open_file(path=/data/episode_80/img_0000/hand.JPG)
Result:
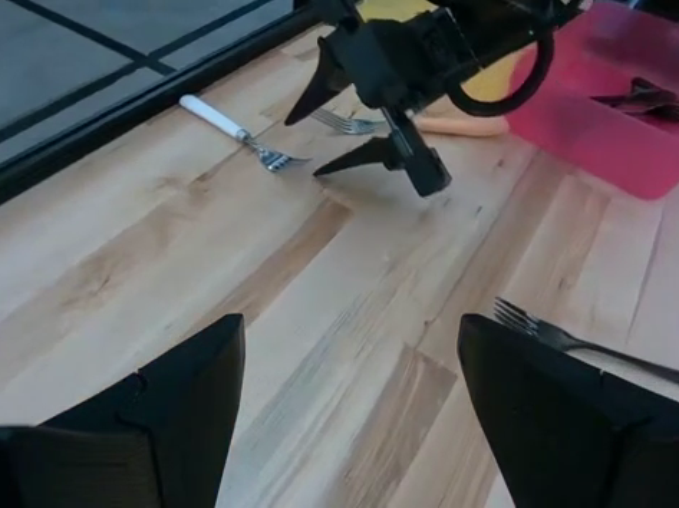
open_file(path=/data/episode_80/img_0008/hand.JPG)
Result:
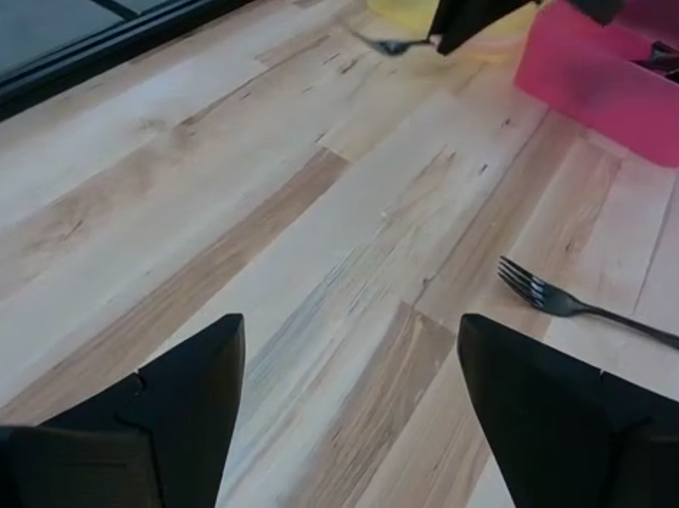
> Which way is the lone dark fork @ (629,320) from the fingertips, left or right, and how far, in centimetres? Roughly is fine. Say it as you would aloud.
Twenty centimetres to the right
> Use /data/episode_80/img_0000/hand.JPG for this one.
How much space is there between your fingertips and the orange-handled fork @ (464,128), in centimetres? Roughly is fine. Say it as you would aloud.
Forty-one centimetres
